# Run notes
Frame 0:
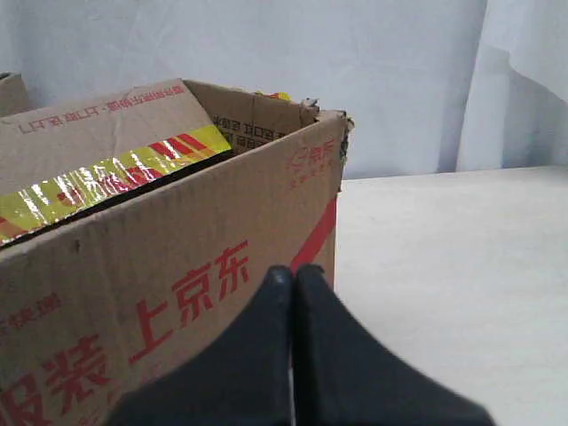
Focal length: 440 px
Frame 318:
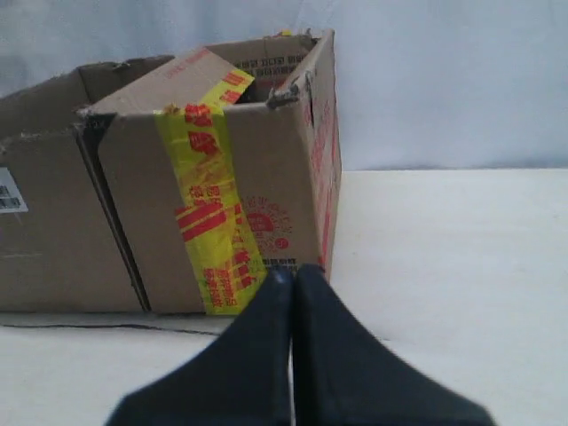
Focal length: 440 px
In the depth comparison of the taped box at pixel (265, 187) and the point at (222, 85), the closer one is the taped box at pixel (265, 187).
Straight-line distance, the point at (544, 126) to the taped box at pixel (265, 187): 49.1 cm.
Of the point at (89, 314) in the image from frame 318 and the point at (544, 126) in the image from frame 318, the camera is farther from the point at (544, 126) in the image from frame 318.
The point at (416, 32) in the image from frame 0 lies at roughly 65.5 cm from the camera.
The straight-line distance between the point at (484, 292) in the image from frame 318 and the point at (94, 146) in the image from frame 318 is 37.8 cm.
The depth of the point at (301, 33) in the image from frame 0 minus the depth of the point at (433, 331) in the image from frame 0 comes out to 23.2 cm.
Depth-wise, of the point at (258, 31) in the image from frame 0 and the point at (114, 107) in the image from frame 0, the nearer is the point at (114, 107) in the image from frame 0.
